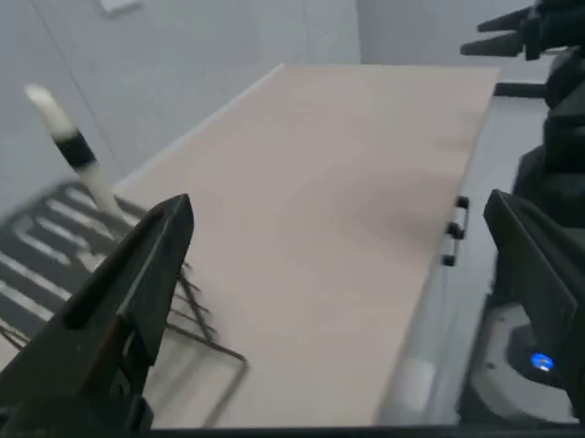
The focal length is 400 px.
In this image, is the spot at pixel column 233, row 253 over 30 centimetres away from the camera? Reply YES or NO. YES.
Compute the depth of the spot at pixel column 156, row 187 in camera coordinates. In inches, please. Estimated at 27.9 inches.
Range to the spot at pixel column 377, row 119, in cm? I'd say 79.1 centimetres.
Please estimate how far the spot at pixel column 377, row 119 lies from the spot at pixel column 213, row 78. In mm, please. 429 millimetres or so.
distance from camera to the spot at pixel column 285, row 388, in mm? Somewhere near 379 millimetres.
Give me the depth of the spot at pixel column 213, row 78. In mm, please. The spot at pixel column 213, row 78 sits about 974 millimetres away.
